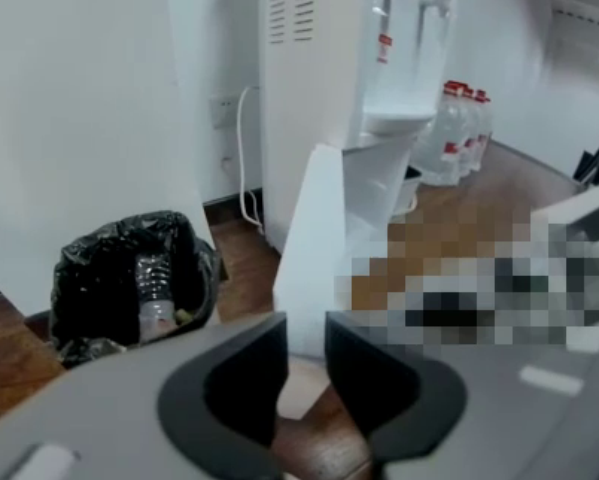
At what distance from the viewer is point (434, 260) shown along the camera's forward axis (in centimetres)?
67.4

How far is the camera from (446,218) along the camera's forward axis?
83.5 cm

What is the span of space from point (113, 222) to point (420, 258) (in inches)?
30.90

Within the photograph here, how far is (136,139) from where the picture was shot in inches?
11.04

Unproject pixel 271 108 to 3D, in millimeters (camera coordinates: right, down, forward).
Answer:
(-55, -266, 401)

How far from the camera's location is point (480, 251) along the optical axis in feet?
2.322

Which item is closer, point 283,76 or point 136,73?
point 136,73

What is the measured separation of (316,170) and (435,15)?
0.406m

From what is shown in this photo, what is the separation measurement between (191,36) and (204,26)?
0.042 metres

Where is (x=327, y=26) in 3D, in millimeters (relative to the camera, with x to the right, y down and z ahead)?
(42, -284, 219)

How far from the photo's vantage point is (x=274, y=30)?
0.294 metres

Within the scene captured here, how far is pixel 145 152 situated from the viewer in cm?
30.1

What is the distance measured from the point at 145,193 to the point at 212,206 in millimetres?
346

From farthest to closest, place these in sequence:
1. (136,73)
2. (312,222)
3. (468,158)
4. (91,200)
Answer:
(468,158), (91,200), (136,73), (312,222)

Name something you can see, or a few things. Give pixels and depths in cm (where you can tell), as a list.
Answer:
- black bag [127,279]: 32.3 cm
- white water dispenser [328,20]

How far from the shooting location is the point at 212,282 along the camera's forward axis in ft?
0.871

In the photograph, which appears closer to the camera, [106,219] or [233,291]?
[106,219]

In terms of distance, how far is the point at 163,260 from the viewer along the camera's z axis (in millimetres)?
339
